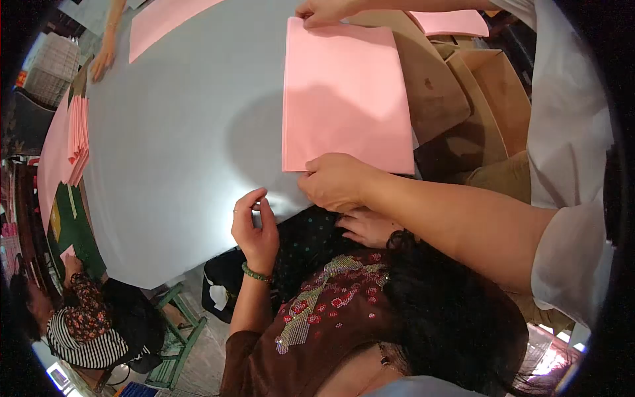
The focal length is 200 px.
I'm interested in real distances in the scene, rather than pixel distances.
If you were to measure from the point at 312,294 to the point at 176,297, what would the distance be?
2.857 feet

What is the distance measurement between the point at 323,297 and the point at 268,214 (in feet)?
0.482

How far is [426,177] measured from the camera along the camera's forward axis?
80.1cm

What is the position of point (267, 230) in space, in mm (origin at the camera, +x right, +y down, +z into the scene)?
(-62, 50, 303)

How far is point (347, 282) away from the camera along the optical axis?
26.7 cm

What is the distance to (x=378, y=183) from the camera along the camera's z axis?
228mm

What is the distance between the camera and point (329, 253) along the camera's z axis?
1.288 feet

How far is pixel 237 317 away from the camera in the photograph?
33.1 centimetres

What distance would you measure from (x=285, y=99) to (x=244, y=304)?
0.384m

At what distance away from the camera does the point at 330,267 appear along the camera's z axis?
0.330 m

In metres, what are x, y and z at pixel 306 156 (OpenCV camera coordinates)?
(-0.004, -0.069, 0.344)

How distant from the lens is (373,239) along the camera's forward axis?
340mm

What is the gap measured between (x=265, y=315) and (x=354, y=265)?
186 millimetres

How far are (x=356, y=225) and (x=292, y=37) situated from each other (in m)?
0.402

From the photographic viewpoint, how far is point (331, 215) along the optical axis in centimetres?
40.6

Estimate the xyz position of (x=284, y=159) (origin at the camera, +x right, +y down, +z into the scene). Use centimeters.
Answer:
(-4.1, -6.5, 35.0)

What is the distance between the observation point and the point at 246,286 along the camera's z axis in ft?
1.066
